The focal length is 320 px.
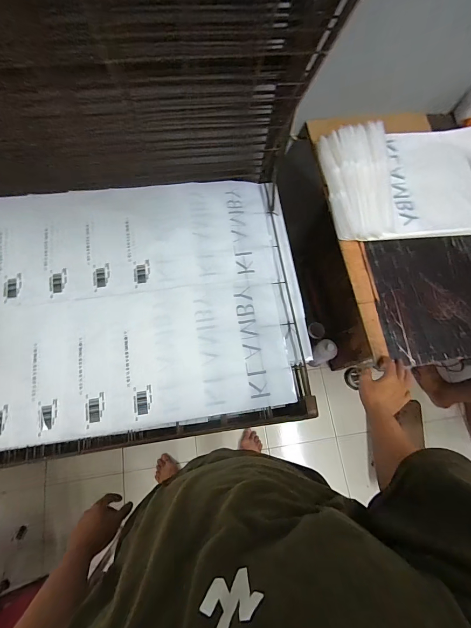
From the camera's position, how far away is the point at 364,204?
0.769 metres

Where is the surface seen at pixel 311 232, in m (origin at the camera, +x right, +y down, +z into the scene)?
(0.337, -0.359, 1.398)

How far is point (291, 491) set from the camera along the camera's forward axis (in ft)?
1.213

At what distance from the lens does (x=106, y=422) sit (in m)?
0.654

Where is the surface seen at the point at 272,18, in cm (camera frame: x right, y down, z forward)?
(7.1, -56.6, 60.6)

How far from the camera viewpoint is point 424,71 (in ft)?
3.965

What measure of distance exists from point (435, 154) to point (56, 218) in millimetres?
1021

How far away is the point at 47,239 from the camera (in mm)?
766

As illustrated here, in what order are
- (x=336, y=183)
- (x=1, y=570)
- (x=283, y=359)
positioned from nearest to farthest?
(x=283, y=359), (x=336, y=183), (x=1, y=570)

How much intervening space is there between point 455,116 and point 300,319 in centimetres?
81.5

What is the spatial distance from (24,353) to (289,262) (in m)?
0.641

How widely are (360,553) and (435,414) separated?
1.471 meters

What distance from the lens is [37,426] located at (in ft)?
2.106

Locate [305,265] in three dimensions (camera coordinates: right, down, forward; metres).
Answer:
(0.334, -0.229, 1.500)

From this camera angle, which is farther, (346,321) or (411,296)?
(346,321)

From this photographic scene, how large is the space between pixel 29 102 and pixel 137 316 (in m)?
0.638

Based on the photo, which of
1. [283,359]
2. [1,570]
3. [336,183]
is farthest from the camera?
[1,570]

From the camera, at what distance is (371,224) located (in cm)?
76.0

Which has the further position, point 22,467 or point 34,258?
point 22,467

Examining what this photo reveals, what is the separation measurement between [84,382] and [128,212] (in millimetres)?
430

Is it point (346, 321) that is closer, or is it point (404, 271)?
point (404, 271)

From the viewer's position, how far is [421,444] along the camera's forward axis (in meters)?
1.283

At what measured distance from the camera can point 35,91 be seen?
82.4cm
